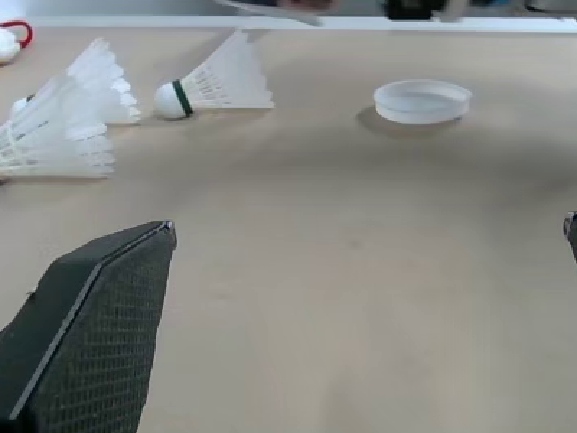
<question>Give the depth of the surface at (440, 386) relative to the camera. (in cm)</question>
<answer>17.5</answer>
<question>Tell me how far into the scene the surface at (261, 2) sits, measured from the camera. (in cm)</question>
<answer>32.0</answer>
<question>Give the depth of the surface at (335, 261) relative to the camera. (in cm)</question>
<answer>24.1</answer>
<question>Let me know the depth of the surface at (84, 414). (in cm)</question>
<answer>7.0</answer>
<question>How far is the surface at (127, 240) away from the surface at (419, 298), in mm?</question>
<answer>148</answer>
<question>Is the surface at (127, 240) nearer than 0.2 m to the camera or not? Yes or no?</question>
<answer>Yes</answer>
